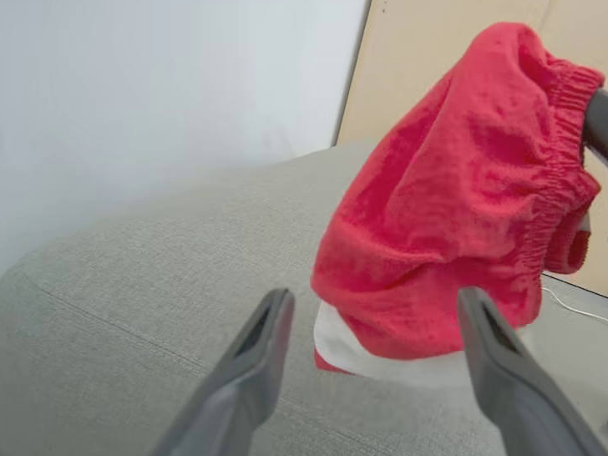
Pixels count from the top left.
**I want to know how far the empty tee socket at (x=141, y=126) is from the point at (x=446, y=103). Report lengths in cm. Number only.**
can't see any empty tee socket

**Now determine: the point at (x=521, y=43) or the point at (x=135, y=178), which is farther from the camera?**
point at (x=135, y=178)

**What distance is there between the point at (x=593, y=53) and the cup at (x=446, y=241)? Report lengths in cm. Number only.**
no cup in view

